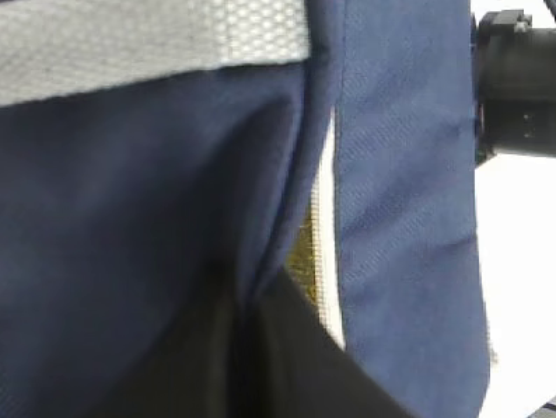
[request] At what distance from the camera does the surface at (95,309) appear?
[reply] 12.3 cm.
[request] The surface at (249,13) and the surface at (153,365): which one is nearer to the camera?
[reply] The surface at (153,365).
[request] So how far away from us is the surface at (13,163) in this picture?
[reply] 11.8 cm.
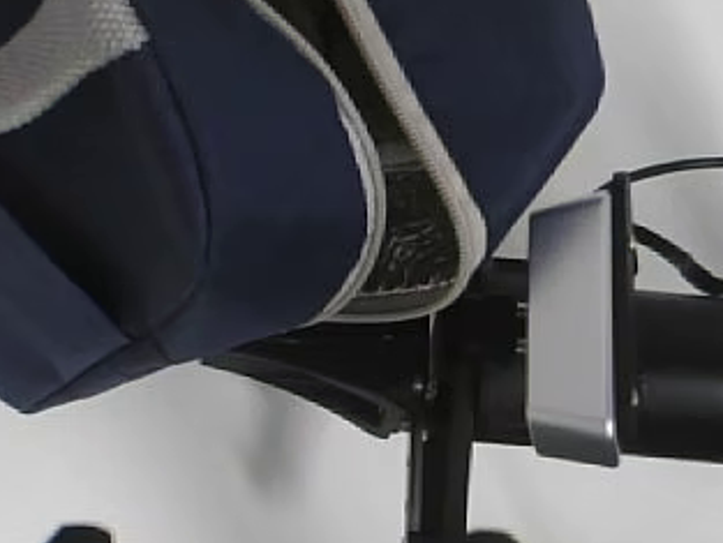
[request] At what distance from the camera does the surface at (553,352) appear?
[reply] 29.9 cm.
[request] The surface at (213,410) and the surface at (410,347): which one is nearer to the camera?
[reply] The surface at (410,347).
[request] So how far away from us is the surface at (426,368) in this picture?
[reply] 32.7 cm.
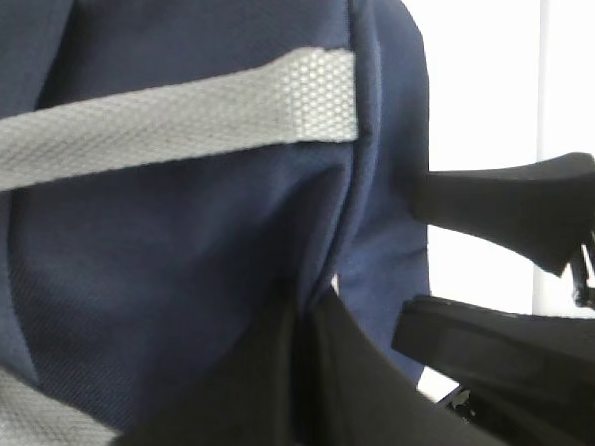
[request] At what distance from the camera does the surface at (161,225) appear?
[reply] 11.3 cm.
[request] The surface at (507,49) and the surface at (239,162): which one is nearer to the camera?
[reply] The surface at (239,162).
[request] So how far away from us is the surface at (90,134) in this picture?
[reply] 9.4 cm.
